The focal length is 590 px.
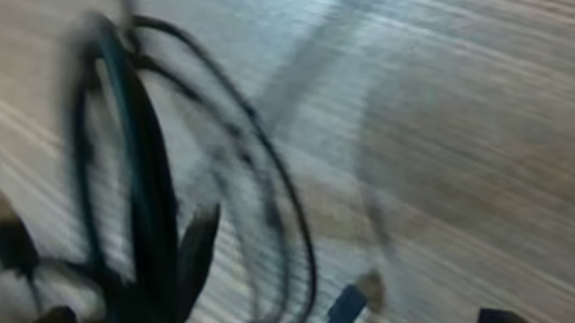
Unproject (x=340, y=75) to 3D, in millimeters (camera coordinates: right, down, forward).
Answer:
(22, -36, 240)

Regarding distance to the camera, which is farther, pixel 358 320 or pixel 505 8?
pixel 358 320

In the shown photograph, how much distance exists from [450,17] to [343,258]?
0.105 m

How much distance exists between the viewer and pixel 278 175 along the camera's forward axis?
10.30 inches

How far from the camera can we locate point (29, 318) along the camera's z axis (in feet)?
1.260

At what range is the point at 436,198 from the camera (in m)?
0.221

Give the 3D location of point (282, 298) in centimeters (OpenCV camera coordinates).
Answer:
(-0.2, 6.0, 26.5)

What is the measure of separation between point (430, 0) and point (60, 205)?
0.827ft

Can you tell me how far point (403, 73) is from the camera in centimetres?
22.4

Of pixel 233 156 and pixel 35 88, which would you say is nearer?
pixel 233 156

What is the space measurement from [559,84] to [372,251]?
0.094 m

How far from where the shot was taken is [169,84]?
29.7 cm

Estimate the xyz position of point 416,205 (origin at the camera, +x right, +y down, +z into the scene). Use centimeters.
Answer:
(4.9, 1.7, 22.6)

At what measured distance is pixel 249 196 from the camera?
0.272m

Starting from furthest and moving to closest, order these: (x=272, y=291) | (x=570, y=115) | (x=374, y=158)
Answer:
(x=272, y=291), (x=374, y=158), (x=570, y=115)

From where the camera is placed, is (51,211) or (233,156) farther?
(51,211)

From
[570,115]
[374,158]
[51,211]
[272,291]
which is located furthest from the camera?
[51,211]

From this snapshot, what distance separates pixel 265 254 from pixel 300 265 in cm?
1.9

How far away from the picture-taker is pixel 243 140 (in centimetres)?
27.1

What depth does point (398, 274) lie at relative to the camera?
232 mm

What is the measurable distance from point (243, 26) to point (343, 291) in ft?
0.409

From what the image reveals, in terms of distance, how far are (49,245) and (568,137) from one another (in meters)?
0.301

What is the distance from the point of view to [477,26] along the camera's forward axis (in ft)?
0.678
